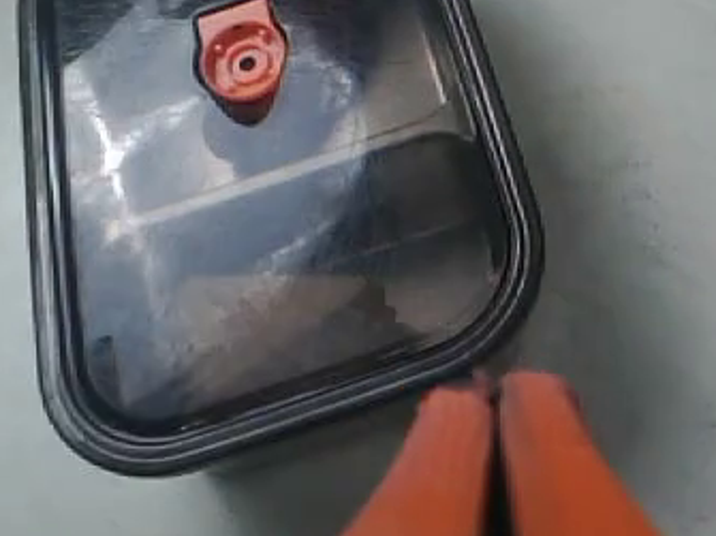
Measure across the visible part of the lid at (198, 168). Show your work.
Actual span ≈ 15.0 cm
Edges: (29, 225), (493, 70)
Apparent span = √((493 - 29)² + (225 - 70)²) = 489 px
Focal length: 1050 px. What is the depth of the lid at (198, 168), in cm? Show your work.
Depth = focal length × actual span / apparent span = 1050 × 15.0 / 489 = 32.2 cm
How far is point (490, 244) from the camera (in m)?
0.306
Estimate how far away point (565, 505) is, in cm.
8.8
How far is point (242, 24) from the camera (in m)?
0.355
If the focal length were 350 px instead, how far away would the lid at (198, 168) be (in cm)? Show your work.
Depth = focal length × actual span / apparent span = 350 × 15.0 / 489 = 10.7 cm
